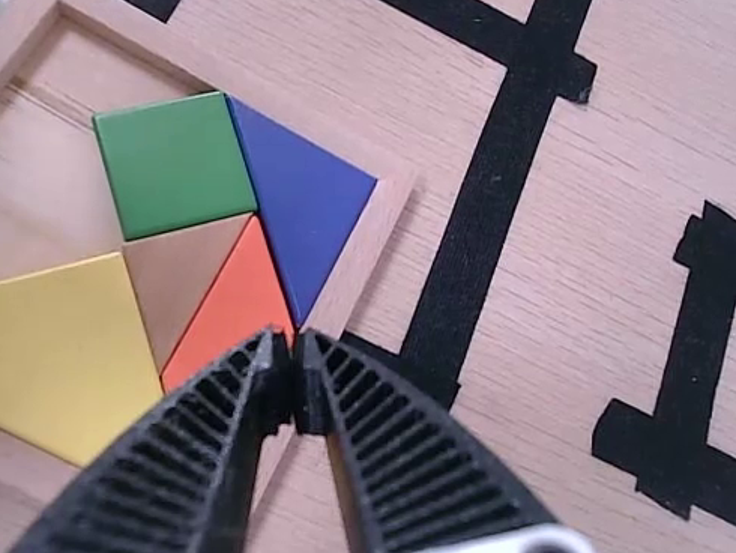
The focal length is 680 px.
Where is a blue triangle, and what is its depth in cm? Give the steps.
Pixel: (298, 200)
Opposite edges: (258, 213), (372, 176)
Apparent span = √((372 - 258)² + (213 - 176)²) = 120 px
True span ≈ 3.5 cm
Distance = focal length · true span / apparent span = 680 · 3.5 / 120 = 19.8 cm
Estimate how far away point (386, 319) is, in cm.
19.2
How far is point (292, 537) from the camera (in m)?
0.172
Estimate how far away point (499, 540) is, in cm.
8.0
